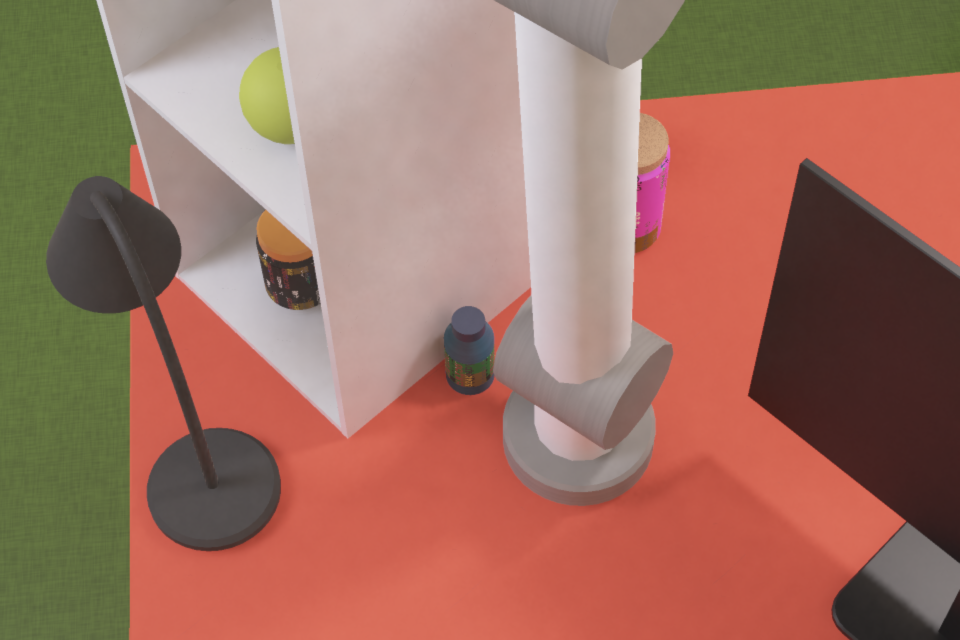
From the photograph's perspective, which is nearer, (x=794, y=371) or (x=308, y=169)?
(x=308, y=169)

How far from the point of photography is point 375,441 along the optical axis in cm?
164.3

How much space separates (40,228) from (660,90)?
974 mm

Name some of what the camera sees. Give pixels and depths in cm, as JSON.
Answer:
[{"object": "bottle", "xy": [469, 352], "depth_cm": 160.9}]

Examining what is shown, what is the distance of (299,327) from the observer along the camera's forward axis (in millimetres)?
1700

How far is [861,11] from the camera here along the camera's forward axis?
2.923m

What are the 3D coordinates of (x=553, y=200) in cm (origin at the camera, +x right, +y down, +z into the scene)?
(5.0, -8.2, 124.2)

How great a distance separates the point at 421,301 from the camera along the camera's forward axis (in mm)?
1577

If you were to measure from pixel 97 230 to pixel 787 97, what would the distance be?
29.94 inches

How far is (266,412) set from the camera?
1661mm

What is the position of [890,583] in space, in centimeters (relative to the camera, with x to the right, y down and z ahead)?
(35.1, 22.5, 155.2)

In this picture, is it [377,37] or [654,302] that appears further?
[654,302]

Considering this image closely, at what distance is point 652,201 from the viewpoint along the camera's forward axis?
1.679 meters

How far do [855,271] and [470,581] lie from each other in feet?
1.495

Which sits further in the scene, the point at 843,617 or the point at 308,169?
the point at 843,617

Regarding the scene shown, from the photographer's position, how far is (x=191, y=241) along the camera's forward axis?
5.619 feet

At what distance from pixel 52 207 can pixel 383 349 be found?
129.9 centimetres

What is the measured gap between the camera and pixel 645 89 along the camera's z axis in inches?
111.96
